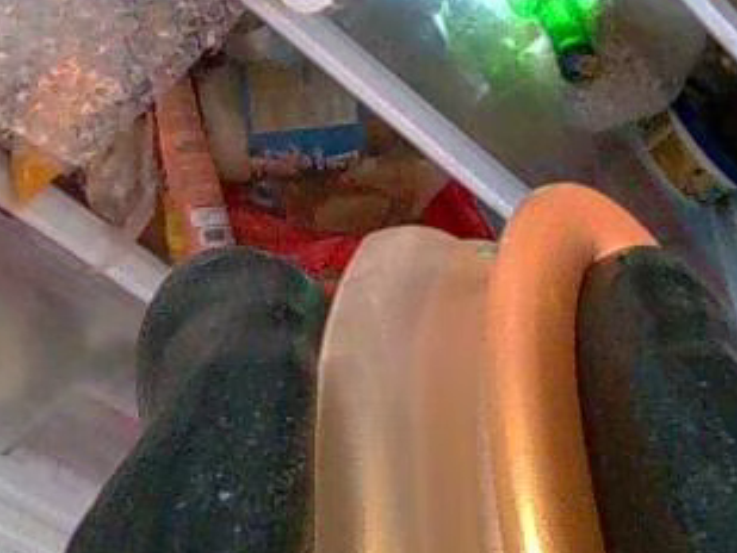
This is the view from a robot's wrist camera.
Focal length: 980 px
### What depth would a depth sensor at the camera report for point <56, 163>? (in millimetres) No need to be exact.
The depth is 381 mm.

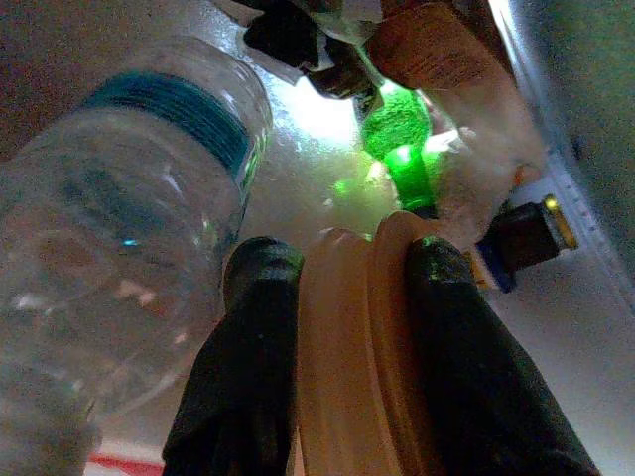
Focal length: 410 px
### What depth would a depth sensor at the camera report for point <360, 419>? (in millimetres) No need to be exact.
The depth is 65 mm.

